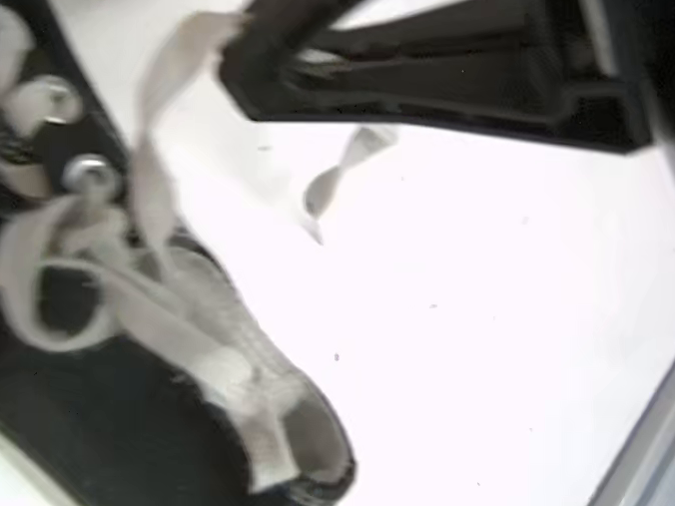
the spot at column 113, row 410 vs the spot at column 488, row 298 farther:
The spot at column 488, row 298.
the spot at column 27, row 190 depth:
13.8 cm.
the spot at column 113, row 410 to the spot at column 662, row 117 straight line:
13.3 cm.
depth to the spot at column 378, row 216:
24.0 cm.
the spot at column 423, row 423 / the spot at column 27, row 190 distance:
16.6 cm.
the spot at column 662, row 117 z distance from camera:
10.6 cm.
the spot at column 423, row 423 observed depth:
25.4 cm.
the spot at column 380, row 466 depth from viewpoint:
24.4 cm.
